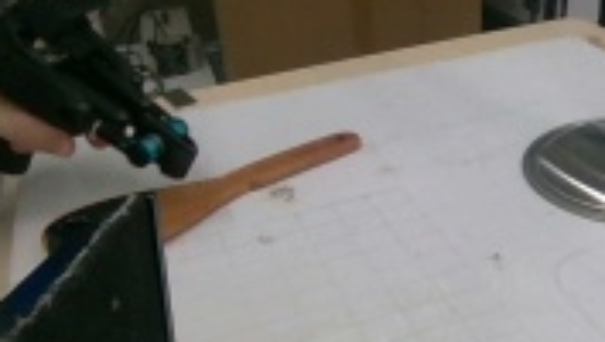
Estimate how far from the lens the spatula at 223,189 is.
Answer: Approximately 19.5 inches.
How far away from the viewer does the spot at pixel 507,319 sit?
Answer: Approximately 13.9 inches.
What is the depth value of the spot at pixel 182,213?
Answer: Approximately 18.6 inches.
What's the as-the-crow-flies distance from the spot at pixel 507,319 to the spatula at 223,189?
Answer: Approximately 8.5 inches.
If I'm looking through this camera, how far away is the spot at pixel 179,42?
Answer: Approximately 97.1 inches.
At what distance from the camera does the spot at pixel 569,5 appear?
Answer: Approximately 67.6 inches.
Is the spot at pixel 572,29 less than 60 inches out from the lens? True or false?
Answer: True.
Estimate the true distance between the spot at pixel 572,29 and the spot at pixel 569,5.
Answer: Approximately 42.4 inches.
